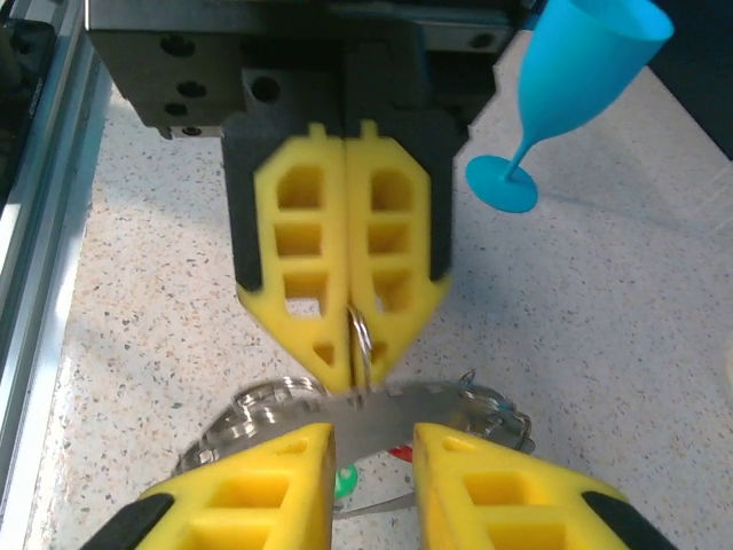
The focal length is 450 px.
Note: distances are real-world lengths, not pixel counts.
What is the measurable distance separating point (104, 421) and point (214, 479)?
0.210m

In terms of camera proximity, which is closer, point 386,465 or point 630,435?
point 386,465

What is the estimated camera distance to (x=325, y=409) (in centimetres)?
10.9

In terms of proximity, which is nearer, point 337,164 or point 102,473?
point 337,164

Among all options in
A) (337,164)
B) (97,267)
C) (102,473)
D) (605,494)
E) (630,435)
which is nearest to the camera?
(605,494)

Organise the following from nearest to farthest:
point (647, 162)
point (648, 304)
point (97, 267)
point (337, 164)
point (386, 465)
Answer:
point (337, 164), point (386, 465), point (97, 267), point (648, 304), point (647, 162)

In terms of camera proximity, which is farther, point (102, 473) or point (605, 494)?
point (102, 473)

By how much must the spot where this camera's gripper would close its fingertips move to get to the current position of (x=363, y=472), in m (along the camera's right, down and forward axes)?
(-0.004, 0.075, 0.160)

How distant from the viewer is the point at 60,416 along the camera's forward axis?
0.765 ft

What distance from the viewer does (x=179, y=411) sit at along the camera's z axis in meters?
0.248

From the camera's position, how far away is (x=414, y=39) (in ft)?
0.345

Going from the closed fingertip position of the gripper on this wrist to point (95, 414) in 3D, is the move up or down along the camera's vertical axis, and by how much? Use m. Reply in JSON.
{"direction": "down", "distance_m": 0.037}

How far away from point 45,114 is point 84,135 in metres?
0.035

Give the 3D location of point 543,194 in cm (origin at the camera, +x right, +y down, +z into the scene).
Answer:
(17.0, -8.3, 43.4)

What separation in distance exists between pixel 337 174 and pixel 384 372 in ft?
0.160

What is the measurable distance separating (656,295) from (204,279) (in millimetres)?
376

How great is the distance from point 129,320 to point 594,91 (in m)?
0.339

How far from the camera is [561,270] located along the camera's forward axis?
0.381 m

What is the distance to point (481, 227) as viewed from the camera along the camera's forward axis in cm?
38.8

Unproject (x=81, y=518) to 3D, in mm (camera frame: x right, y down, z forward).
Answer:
(-137, 114, 212)

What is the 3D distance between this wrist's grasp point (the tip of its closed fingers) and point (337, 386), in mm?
19

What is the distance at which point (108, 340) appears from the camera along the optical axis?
26.1 cm

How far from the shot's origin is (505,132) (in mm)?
480

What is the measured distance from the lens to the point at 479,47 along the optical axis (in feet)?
0.390

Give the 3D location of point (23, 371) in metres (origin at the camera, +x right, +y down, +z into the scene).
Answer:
(-0.190, 0.051, 0.244)

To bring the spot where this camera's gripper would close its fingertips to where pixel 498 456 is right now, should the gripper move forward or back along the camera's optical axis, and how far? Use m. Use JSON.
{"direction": "back", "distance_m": 0.019}
